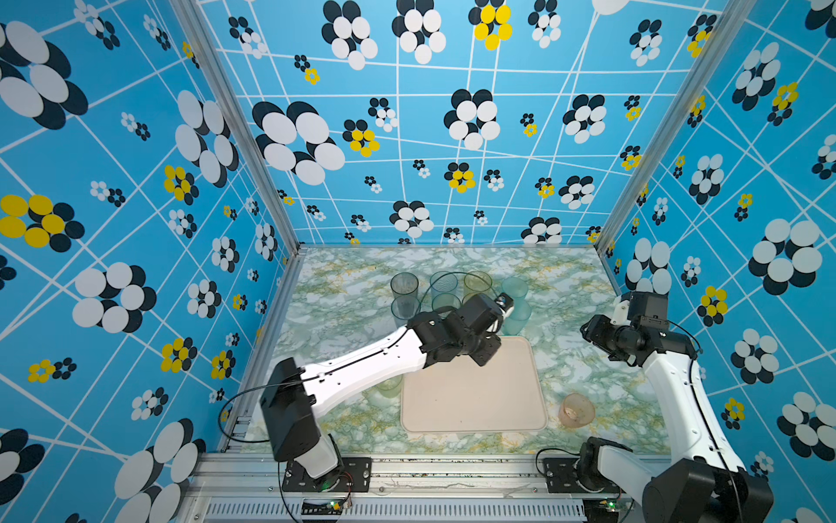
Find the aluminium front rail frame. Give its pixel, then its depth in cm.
(252, 487), 74.4 cm
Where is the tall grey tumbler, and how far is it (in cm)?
(410, 283), 96.8 cm
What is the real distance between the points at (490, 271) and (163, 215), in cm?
92.1
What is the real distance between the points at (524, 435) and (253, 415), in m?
0.706
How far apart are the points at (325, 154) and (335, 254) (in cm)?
37.1
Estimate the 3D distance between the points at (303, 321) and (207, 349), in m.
0.281
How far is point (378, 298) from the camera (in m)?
1.088
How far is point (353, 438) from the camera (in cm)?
81.1
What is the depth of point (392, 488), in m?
0.740
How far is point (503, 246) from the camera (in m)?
1.233
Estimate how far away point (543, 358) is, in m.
0.943
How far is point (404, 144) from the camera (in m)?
0.962
